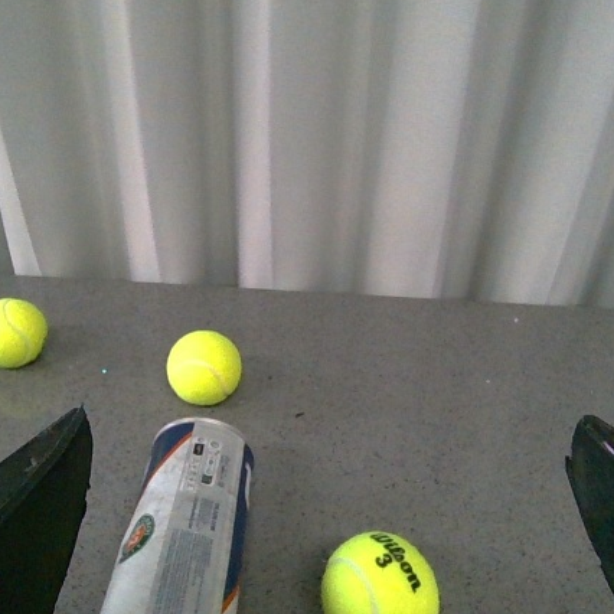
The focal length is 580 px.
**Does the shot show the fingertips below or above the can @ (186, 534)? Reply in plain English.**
The fingertips appear above the can @ (186, 534) in the shot.

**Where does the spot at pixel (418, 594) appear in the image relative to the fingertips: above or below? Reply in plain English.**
The spot at pixel (418, 594) appears below the fingertips in the image.

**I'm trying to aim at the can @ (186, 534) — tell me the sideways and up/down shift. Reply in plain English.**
Go 5.8 cm left and 20.5 cm down.

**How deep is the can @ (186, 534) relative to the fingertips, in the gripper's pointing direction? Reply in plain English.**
13.6 cm more.

